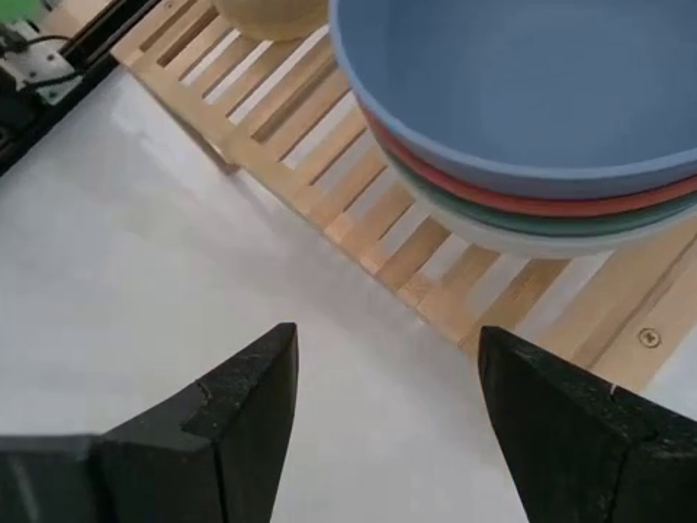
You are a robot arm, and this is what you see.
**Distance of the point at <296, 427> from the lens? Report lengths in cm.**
40 cm

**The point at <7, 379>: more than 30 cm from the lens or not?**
yep

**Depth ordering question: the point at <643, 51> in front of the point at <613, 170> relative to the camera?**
nope

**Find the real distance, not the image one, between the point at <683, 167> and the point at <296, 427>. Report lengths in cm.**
36 cm

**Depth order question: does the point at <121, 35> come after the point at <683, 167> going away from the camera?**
yep

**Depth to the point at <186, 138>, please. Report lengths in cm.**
54 cm

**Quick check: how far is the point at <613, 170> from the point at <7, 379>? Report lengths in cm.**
57 cm

